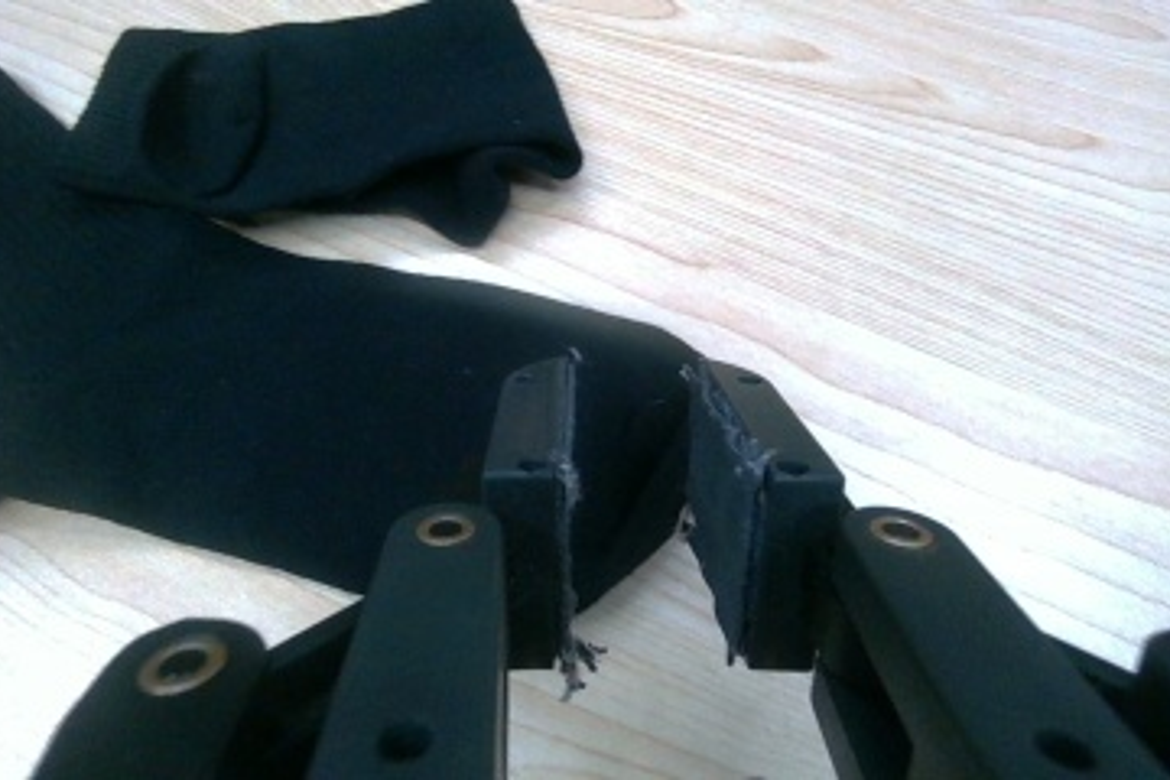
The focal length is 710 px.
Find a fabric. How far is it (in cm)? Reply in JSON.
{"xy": [381, 112], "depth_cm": 20.9}
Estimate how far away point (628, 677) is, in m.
0.144
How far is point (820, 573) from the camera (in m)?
0.076
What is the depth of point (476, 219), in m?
0.195
